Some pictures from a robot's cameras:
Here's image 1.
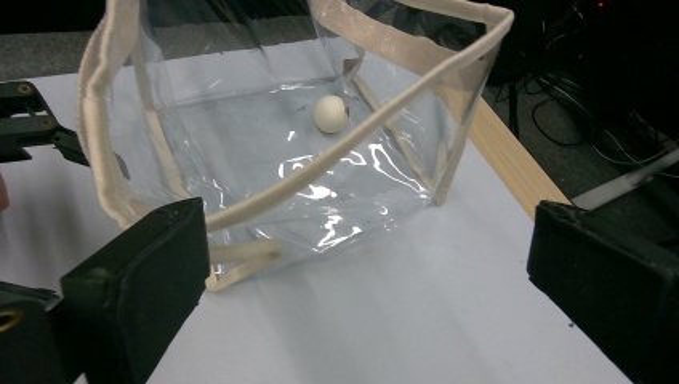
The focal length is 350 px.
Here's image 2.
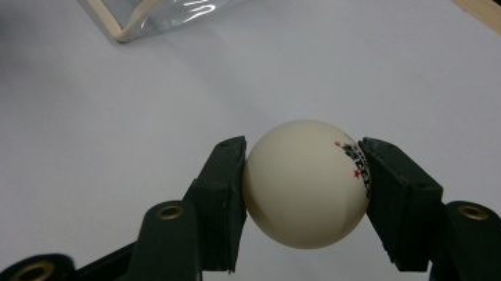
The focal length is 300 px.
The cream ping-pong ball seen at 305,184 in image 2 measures 3.5 centimetres across.
